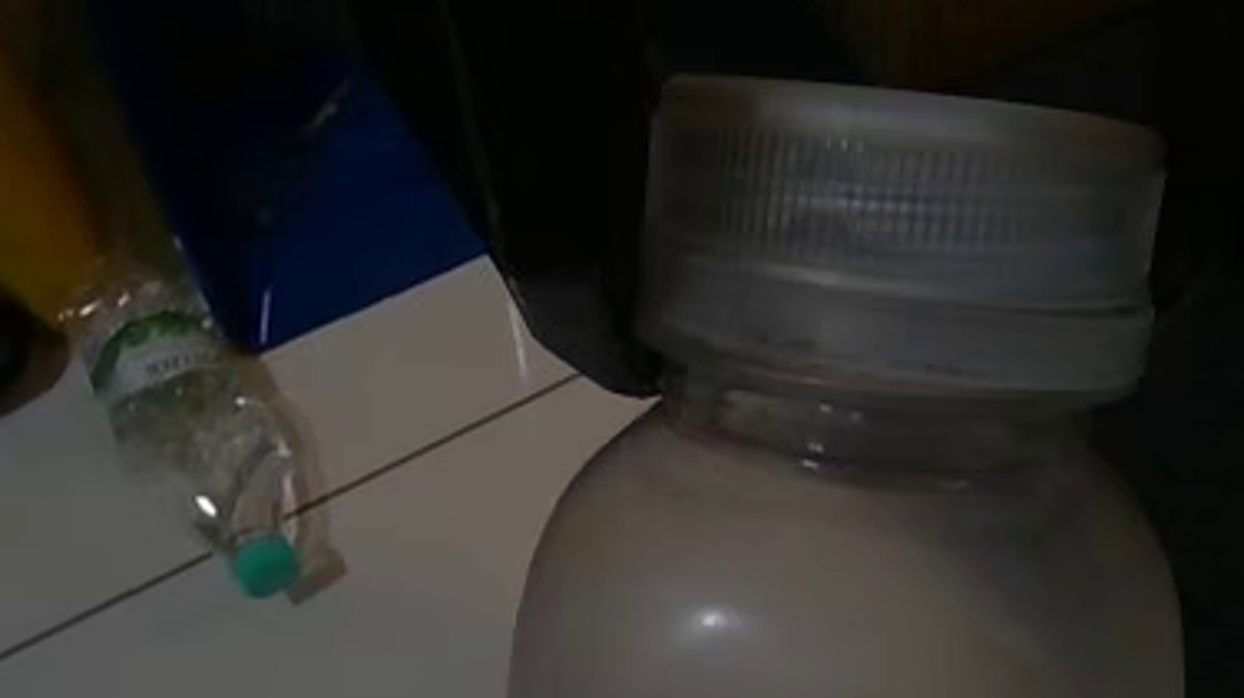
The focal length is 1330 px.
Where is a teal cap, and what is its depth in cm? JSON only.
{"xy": [263, 564], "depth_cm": 54.5}
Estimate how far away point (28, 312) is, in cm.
60.6
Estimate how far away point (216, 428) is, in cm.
58.0
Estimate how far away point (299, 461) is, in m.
0.593
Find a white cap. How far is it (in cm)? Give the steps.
Position in the image: (875, 239)
Opposite edges: (650, 222), (1145, 261)
Apparent span = √((1145 - 650)² + (261 - 222)²) = 497 px
Actual span ≈ 3.1 cm
Depth = focal length × actual span / apparent span = 1330 × 3.1 / 497 = 8.3 cm
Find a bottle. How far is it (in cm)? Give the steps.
Position in the image: (206, 444)
Opposite edges: (134, 478), (261, 394)
Apparent span = √((261 - 134)² + (478 - 394)²) = 152 px
Actual span ≈ 6.5 cm
Depth = focal length × actual span / apparent span = 1330 × 6.5 / 152 = 56.9 cm
